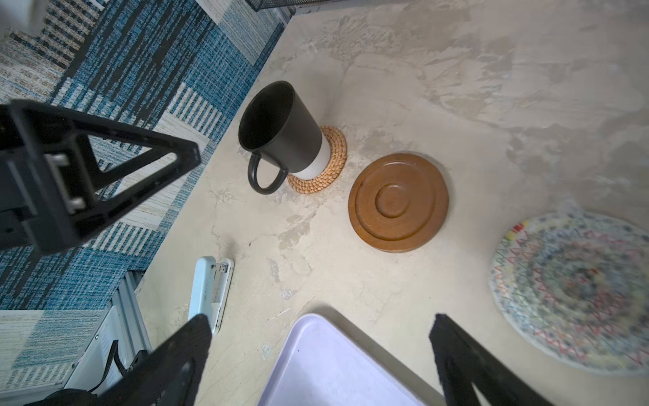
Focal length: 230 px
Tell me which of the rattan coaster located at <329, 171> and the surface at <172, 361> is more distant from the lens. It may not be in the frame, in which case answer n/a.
rattan coaster located at <329, 171>
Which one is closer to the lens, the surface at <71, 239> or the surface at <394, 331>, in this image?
surface at <71, 239>
